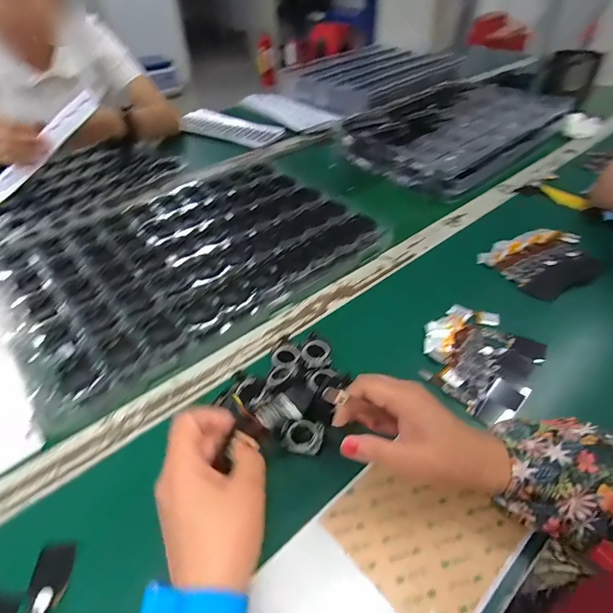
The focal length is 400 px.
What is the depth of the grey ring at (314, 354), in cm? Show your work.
Opposite edges: (300, 352), (331, 352)
Actual span ≈ 3.5 cm
Span in the image = 331 - 300 = 31 px
Depth = focal length × actual span / span in the image = 400 × 3.5 / 31 = 45.2 cm
